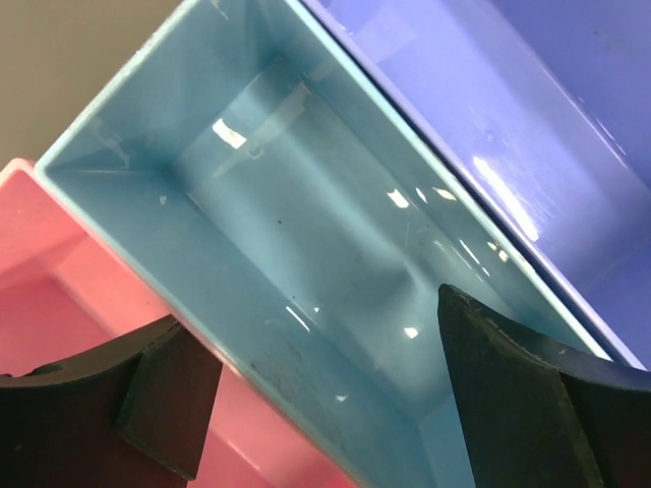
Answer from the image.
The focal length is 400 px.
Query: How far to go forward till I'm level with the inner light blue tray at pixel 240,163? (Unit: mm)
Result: 47mm
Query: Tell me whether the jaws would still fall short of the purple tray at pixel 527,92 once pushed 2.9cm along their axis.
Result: Yes
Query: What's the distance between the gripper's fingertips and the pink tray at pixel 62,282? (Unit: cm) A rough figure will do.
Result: 12cm
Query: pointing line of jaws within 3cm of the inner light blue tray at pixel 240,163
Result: No
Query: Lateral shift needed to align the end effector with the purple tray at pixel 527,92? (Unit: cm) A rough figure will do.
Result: 8cm right
